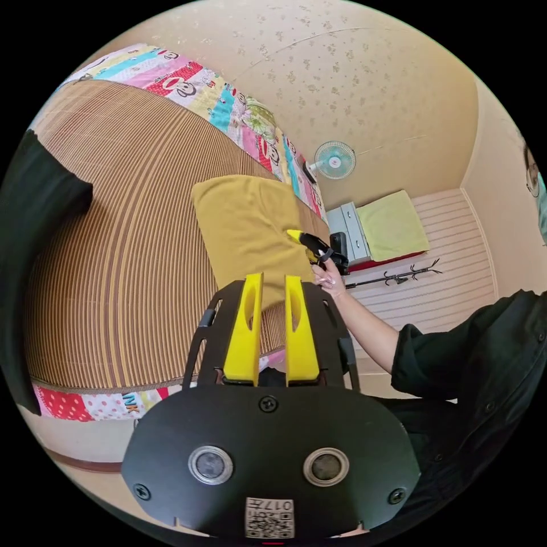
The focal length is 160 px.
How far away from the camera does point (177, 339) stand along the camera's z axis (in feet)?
0.80

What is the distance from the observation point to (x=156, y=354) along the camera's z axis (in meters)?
0.20

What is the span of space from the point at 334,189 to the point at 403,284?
1685mm

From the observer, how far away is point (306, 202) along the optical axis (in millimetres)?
1028

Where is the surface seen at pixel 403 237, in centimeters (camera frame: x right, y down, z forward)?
(171.4, -57.3, 170.0)

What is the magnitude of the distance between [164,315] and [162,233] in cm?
15.8

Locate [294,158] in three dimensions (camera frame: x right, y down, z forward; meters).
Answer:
(0.160, -1.025, 1.115)

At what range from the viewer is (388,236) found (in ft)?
5.98

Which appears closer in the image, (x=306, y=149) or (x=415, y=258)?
(x=306, y=149)

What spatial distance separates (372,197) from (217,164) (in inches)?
93.83

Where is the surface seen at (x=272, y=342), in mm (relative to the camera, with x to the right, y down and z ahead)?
(-9, 182, 446)

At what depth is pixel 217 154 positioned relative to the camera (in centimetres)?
42.5

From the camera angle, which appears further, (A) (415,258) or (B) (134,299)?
(A) (415,258)

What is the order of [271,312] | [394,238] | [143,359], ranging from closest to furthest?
[143,359] → [271,312] → [394,238]

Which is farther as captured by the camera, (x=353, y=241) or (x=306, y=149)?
(x=353, y=241)

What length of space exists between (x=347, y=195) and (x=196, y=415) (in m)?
2.47

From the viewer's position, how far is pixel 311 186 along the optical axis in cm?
123.5

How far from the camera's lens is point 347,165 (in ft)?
3.57

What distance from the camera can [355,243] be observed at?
1.94 m

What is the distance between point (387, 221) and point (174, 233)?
2460 mm

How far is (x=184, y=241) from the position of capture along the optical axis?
298 mm

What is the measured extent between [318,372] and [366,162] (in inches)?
83.79

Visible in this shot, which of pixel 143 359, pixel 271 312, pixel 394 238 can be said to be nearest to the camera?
pixel 143 359
